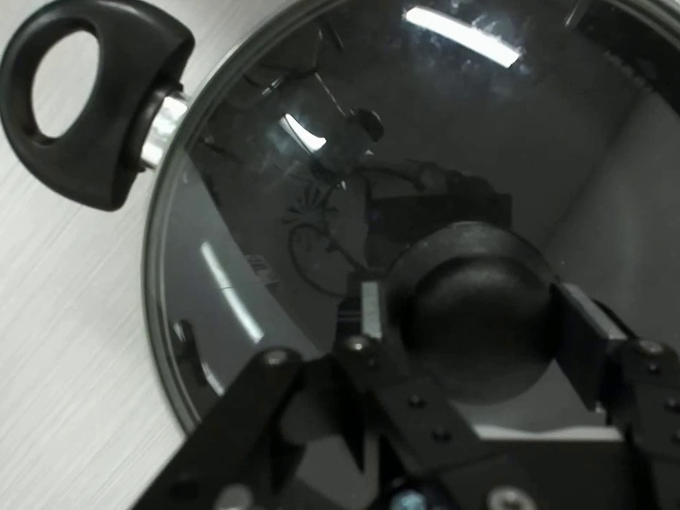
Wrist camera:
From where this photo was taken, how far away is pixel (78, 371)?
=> roughly 334 mm
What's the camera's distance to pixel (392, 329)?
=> roughly 154 mm
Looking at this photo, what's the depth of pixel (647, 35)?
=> roughly 176 mm
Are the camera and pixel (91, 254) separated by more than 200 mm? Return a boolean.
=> true
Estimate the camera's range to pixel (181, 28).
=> roughly 201 mm
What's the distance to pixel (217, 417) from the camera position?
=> roughly 100 mm
